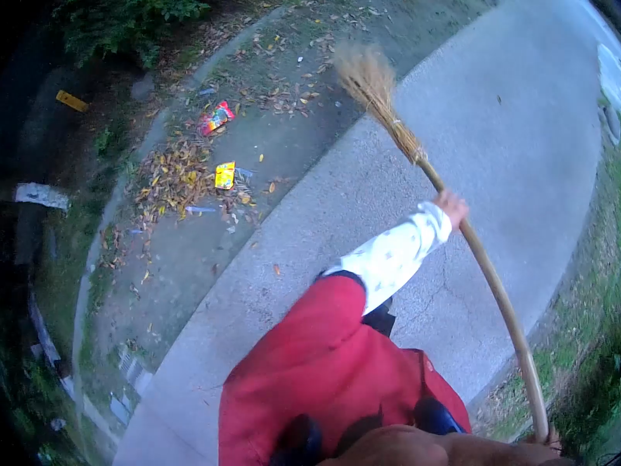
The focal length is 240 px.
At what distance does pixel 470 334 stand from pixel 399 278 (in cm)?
133.6

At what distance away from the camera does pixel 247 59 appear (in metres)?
1.355

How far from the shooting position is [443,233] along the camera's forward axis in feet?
1.320

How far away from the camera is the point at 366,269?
33.9 cm

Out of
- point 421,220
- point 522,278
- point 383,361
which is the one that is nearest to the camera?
point 383,361

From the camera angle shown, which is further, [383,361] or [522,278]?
[522,278]

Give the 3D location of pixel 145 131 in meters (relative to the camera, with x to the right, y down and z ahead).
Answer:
(-1.281, -0.776, 1.385)

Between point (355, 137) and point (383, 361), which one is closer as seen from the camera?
point (383, 361)

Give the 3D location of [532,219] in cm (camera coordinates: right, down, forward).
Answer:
(160.1, -11.2, 116.9)

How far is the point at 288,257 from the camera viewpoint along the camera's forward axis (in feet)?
4.288

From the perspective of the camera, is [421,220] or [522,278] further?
[522,278]

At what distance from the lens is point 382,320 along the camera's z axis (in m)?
1.277

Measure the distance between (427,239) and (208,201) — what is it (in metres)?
1.324

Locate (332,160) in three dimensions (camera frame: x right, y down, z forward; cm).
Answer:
(12.5, -41.9, 133.4)

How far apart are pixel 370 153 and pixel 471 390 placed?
180.5 cm

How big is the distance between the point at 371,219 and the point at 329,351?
1114 mm

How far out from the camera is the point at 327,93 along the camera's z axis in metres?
1.321

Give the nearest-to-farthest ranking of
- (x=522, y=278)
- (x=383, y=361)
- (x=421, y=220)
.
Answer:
(x=383, y=361), (x=421, y=220), (x=522, y=278)

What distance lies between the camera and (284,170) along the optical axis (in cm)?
138.0

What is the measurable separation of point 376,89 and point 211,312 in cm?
152.4

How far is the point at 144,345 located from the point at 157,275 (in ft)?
2.425

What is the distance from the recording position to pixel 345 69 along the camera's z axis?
0.998 meters

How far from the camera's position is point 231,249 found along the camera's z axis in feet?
4.614
